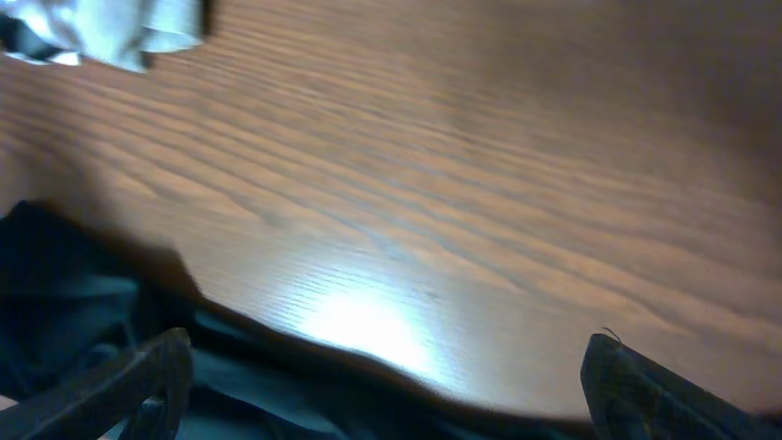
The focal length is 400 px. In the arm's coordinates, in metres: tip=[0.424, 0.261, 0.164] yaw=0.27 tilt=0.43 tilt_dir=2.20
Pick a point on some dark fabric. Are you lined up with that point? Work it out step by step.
Dark fabric: at (82, 309)
Spot straight below the gripper: (429, 264)
Offset right in the picture ~ -0.248 m
Offset up in the picture ~ -0.037 m
Picture right, in the arm's axes = (cos(yaw), sin(yaw)) = (cos(0.27), sin(0.27)) = (0.964, 0.267)
Picture up, in the arm's axes = (-sin(yaw), cos(yaw)) = (-0.267, 0.964)
Move = offset right * picture right + offset up * picture up = -0.248 * (0.964, 0.267) + (-0.037) * (-0.267, 0.964) = (-0.229, -0.102) m
Target = tip + move = (0.424, 0.261) + (-0.229, -0.102) = (0.195, 0.159) m
Distance to move = sqrt((-0.229)**2 + (-0.102)**2) = 0.251 m
Lined up (within 0.02 m)? 0.251 >= 0.02, so no
